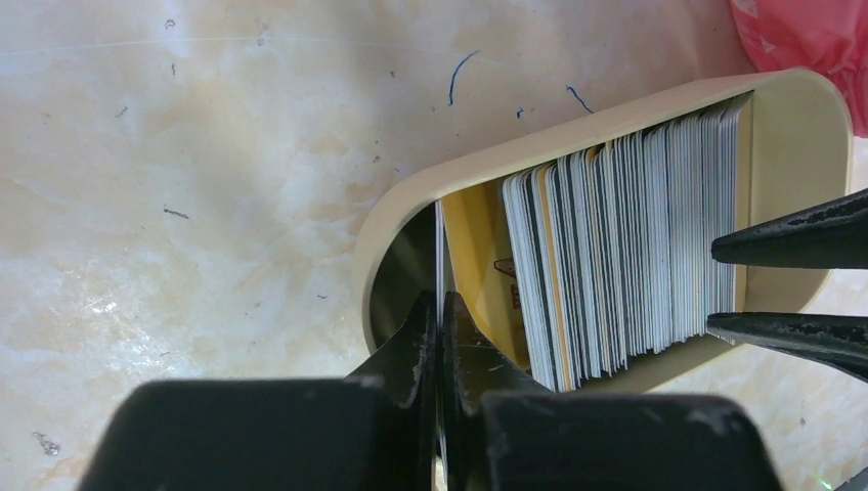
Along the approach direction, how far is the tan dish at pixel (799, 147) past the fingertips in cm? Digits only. 4.9
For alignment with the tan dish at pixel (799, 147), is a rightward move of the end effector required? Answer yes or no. Yes
